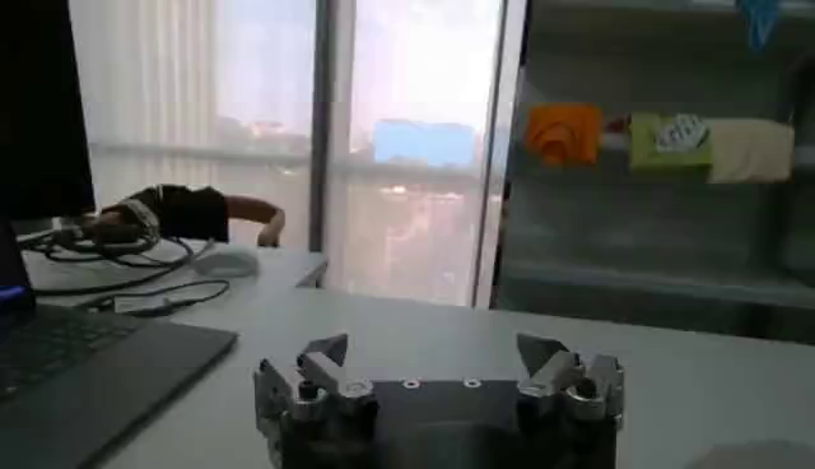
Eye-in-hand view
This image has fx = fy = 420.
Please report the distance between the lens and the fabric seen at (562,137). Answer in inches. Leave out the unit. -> 41.3
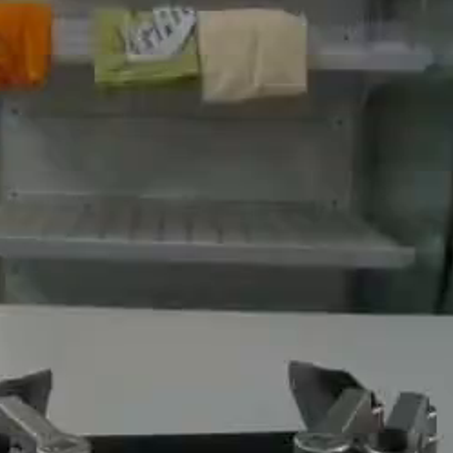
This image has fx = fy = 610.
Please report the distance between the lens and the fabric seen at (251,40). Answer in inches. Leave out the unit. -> 41.6
